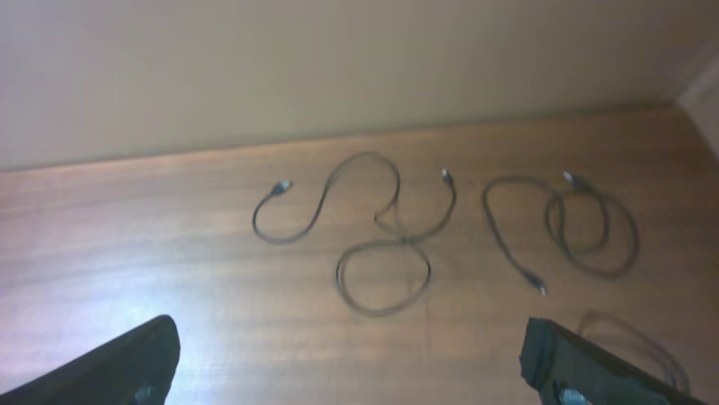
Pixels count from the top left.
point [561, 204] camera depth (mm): 566
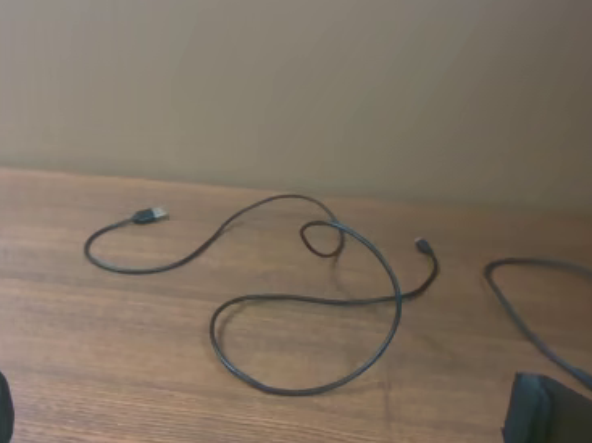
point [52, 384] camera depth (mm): 332
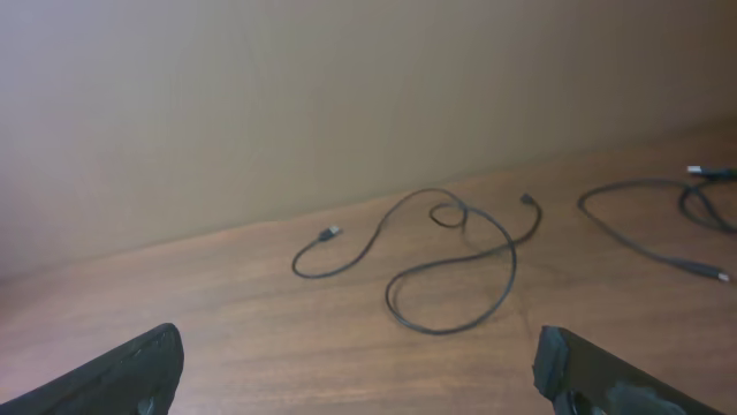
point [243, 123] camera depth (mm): 619
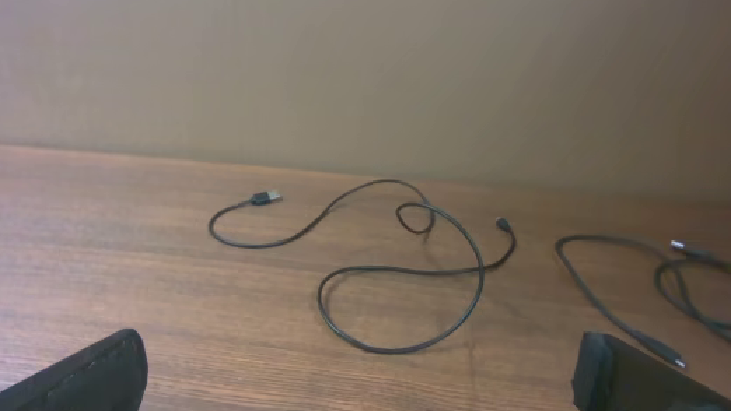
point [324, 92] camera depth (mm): 603
